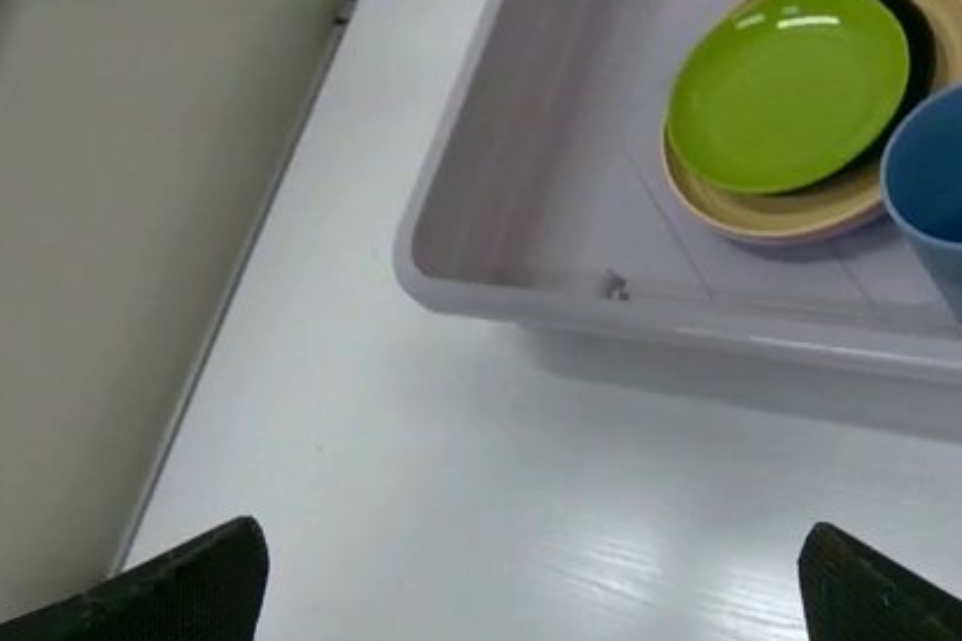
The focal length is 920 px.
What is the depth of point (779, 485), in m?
0.529
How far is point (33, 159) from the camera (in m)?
0.736
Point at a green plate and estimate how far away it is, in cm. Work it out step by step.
Pixel: (795, 80)
Endpoints: (685, 163), (894, 14)
Span in pixels = √((894 − 685)² + (163 − 14)²) = 257 px
Physical span ≈ 14.8 cm
Distance = focal length × physical span / span in pixels = 920 × 14.8 / 257 = 53.0 cm
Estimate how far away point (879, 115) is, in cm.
52.8
